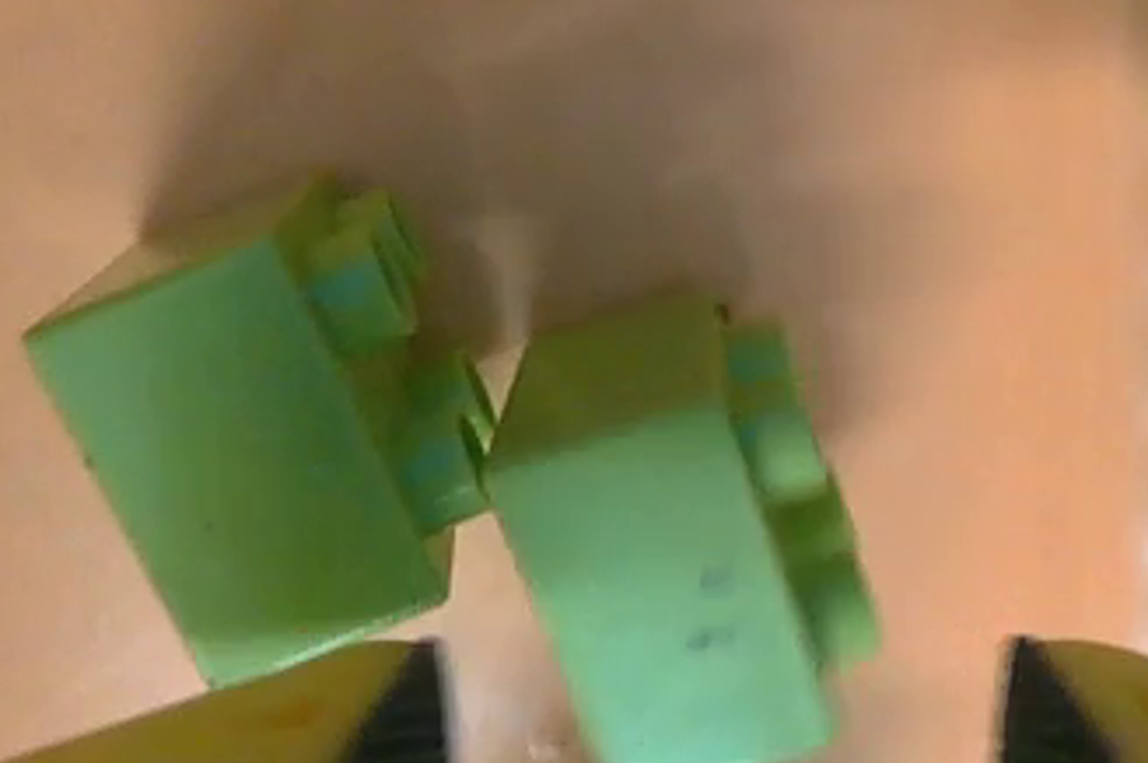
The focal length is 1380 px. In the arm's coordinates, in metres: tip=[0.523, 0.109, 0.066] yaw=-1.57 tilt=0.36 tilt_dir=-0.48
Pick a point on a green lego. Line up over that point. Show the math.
Green lego: at (666, 554)
Spot straight below the gripper: (694, 619)
Offset right in the picture ≈ -0.001 m
Offset up in the picture ≈ 0.006 m
Picture right, in the arm's axes = (cos(yaw), sin(yaw)) = (cos(-1.57), sin(-1.57)) = (0.001, -1.000)
Picture up, in the arm's axes = (-sin(yaw), cos(yaw)) = (1.000, 0.001)
Move = offset right * picture right + offset up * picture up = -0.001 * (0.001, -1.000) + 0.006 * (1.000, 0.001) = (0.006, 0.001) m
New position = tip + move = (0.523, 0.109) + (0.006, 0.001) = (0.529, 0.110) m
Distance to move = sqrt(0.006^2 + 0.001^2) = 0.006 m
Lined up before the move (within 0.02 m)? 0.006 < 0.02, so yes
